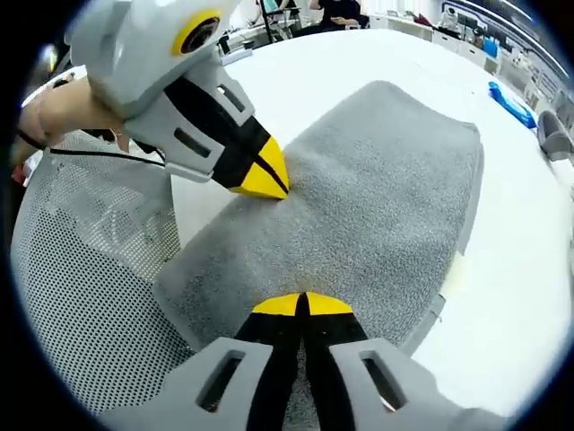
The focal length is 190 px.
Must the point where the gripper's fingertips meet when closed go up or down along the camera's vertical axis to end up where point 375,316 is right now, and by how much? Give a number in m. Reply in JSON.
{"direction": "down", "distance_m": 0.036}

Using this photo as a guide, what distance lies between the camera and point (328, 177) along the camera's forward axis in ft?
0.488

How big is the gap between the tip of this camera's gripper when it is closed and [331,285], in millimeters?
32

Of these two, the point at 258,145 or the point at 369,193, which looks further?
the point at 369,193

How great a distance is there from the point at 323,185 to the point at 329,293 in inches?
3.55

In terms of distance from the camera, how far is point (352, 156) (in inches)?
6.12

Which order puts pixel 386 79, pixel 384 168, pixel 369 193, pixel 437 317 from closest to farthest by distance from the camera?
pixel 437 317 → pixel 384 168 → pixel 369 193 → pixel 386 79

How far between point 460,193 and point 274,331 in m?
0.213

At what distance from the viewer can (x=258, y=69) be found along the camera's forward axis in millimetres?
364

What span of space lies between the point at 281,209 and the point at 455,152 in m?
0.183

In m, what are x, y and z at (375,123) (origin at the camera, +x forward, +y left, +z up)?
(0.171, -0.081, 0.089)

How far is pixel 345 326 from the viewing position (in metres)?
0.090

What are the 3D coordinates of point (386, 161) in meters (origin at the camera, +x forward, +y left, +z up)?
(0.147, -0.076, 0.041)

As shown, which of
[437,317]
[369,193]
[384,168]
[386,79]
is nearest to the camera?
[437,317]

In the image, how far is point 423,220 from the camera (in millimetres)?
158

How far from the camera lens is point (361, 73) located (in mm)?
276

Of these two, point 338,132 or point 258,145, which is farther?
point 338,132

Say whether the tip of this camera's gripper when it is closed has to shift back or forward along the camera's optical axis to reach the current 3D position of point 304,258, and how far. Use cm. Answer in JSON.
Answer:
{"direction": "forward", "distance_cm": 3.8}

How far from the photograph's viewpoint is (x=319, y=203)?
142 millimetres

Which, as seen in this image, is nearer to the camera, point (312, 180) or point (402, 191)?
point (312, 180)

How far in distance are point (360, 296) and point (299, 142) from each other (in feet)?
0.503

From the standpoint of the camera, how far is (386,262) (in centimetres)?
15.1

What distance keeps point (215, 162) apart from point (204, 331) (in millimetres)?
163

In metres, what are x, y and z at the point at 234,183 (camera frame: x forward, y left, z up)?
(0.119, 0.041, 0.017)

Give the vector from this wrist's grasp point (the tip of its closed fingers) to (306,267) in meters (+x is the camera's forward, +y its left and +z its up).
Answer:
(0.035, 0.003, 0.004)

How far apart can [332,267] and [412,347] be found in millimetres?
102

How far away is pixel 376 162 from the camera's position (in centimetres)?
14.8
